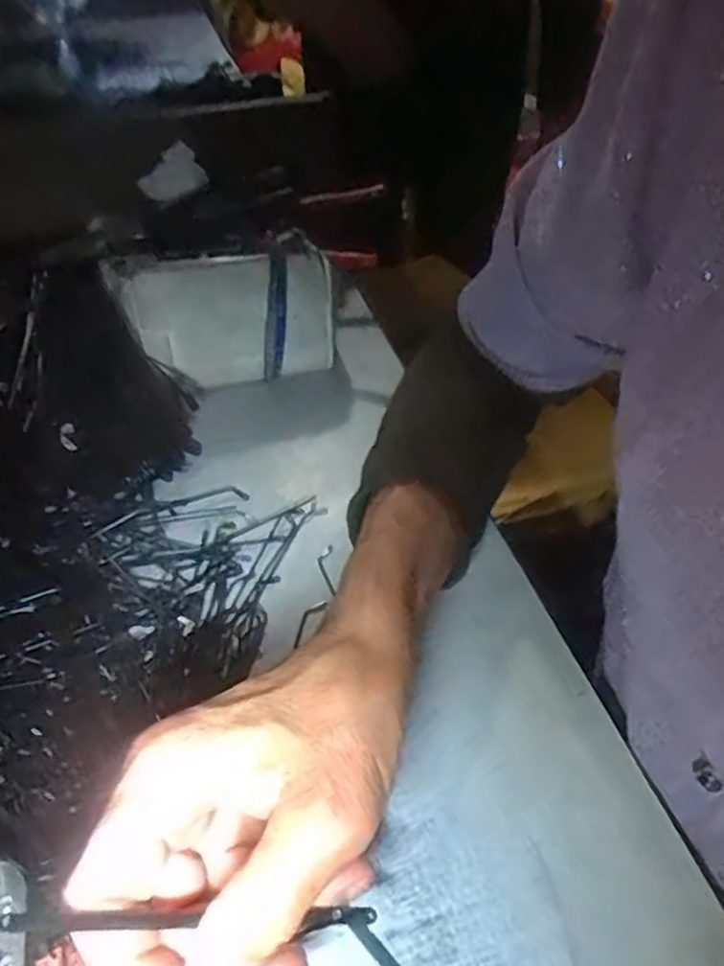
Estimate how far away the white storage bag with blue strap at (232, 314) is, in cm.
44.8
